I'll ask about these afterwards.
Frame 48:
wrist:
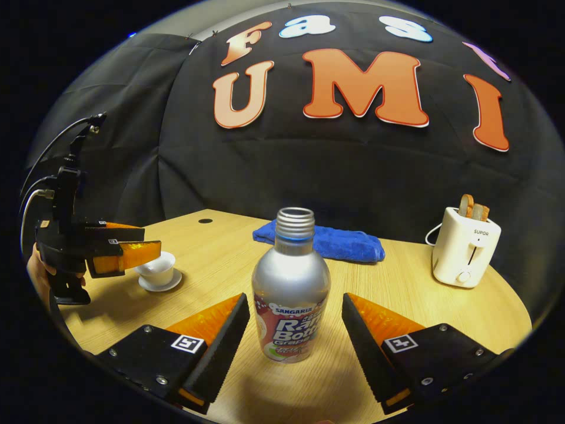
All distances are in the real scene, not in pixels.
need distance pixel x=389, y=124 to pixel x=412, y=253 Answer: 376 millimetres
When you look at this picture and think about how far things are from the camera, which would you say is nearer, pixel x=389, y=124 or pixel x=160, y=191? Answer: pixel x=389, y=124
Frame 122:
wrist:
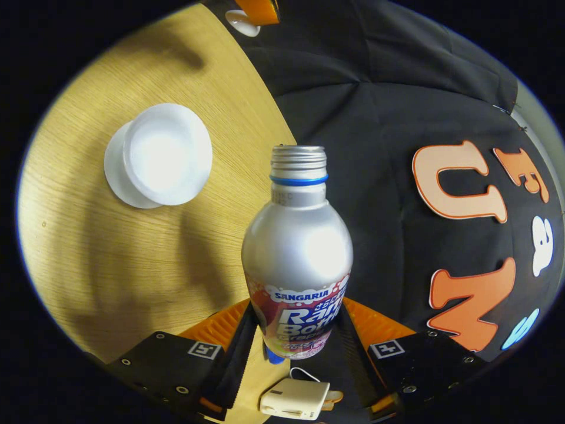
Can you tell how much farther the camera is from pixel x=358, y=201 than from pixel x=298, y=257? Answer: 501 millimetres
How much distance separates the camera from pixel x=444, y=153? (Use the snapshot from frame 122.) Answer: 429 millimetres
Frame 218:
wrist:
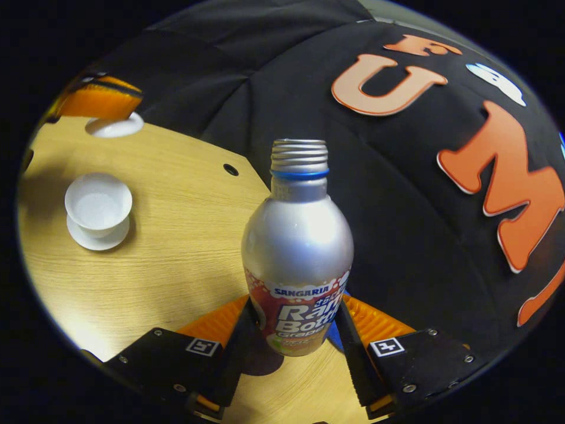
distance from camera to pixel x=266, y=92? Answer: 629 millimetres
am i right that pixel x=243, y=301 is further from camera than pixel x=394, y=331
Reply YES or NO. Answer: YES
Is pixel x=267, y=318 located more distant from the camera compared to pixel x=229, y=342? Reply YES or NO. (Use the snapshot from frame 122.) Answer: YES
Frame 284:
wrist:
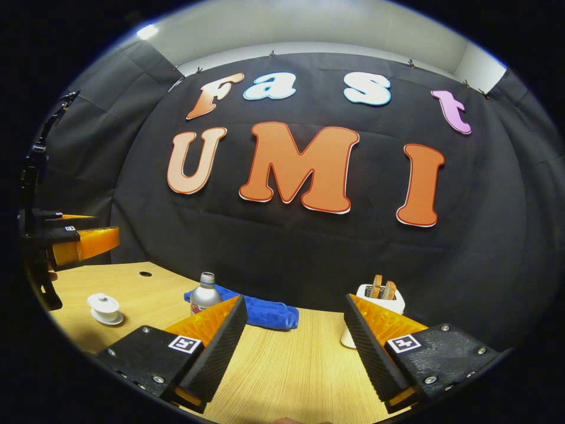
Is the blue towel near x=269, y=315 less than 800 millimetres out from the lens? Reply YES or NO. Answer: YES
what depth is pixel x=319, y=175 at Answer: 560 millimetres
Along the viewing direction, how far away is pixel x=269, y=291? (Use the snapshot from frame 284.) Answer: 593 millimetres
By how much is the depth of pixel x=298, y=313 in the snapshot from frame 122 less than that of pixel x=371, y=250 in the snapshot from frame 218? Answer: 320 millimetres
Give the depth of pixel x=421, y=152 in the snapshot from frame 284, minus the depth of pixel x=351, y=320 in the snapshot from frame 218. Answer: 393 millimetres
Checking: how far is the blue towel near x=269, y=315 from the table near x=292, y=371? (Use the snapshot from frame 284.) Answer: 201 millimetres
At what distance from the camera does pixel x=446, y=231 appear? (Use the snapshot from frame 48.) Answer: 283 millimetres
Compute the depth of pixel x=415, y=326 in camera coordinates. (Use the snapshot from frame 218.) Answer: 293 millimetres
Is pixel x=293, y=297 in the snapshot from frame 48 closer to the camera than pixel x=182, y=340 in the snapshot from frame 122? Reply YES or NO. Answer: NO
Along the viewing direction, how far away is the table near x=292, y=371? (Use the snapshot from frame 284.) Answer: 247 millimetres
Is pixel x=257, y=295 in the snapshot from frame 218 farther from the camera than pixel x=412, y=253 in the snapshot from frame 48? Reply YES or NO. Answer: NO
